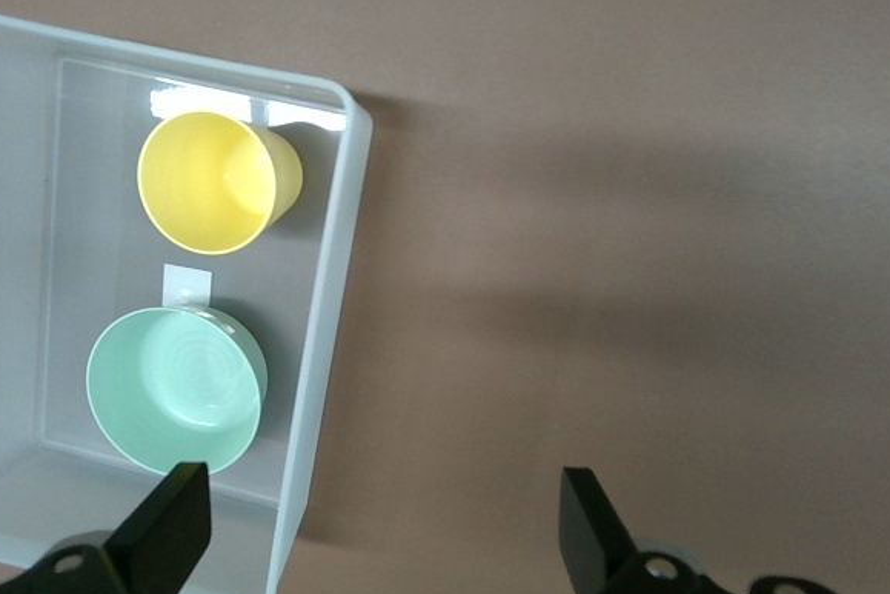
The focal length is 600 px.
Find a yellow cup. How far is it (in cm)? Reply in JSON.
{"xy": [220, 179], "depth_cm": 38.4}
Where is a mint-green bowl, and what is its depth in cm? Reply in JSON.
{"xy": [176, 379], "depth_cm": 43.5}
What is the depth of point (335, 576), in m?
0.461
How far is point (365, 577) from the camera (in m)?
0.458
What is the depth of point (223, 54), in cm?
38.5
